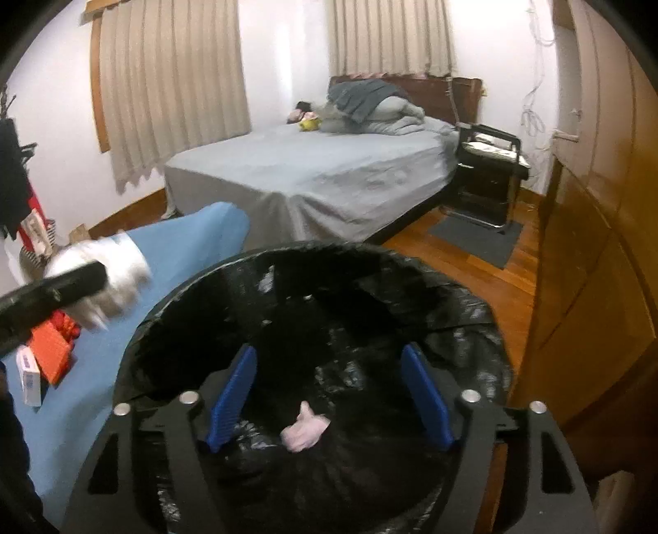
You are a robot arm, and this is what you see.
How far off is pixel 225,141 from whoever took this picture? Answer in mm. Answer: It's roughly 1690 mm from the lens.
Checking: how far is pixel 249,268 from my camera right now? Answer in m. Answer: Depth: 0.300 m.
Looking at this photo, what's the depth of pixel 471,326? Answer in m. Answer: It's about 0.182 m away.
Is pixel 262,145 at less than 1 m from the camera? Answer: no
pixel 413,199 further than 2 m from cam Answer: no
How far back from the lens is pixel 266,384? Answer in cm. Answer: It's 30.5 cm away.
